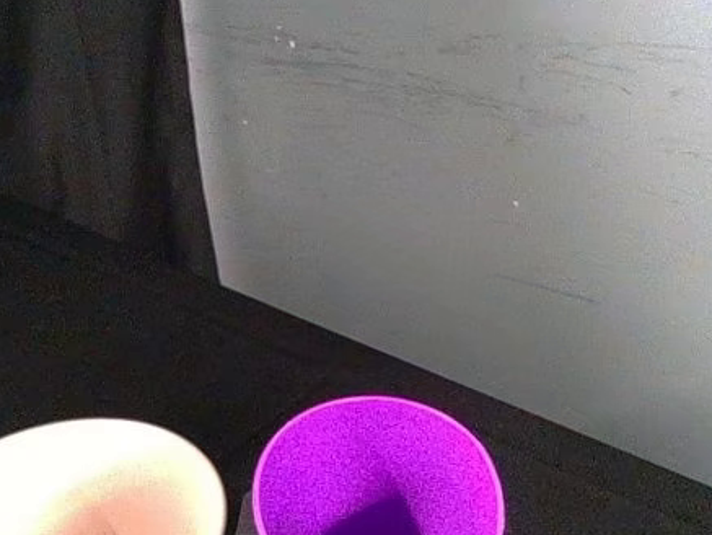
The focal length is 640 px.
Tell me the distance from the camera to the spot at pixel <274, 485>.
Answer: 15.1 centimetres
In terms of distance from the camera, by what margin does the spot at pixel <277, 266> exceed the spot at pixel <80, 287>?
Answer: 38.8 centimetres
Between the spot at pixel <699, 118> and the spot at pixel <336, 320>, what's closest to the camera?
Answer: The spot at pixel <699, 118>
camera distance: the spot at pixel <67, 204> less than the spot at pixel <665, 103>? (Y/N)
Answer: N
